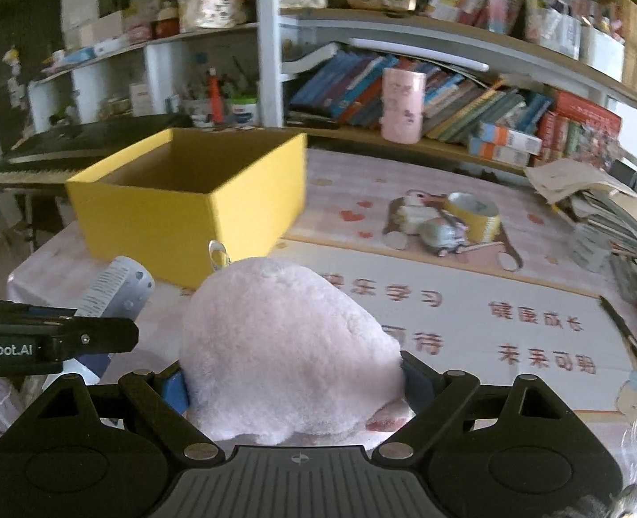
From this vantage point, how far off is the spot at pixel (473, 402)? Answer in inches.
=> About 2.9 inches.
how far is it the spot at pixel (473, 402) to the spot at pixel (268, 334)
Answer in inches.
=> About 2.6 inches.
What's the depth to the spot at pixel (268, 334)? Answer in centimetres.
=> About 10.6 centimetres.
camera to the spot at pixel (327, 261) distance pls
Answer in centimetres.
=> About 39.0 centimetres.
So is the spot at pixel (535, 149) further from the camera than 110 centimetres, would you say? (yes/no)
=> No.
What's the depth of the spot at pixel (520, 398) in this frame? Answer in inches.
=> About 2.6 inches.
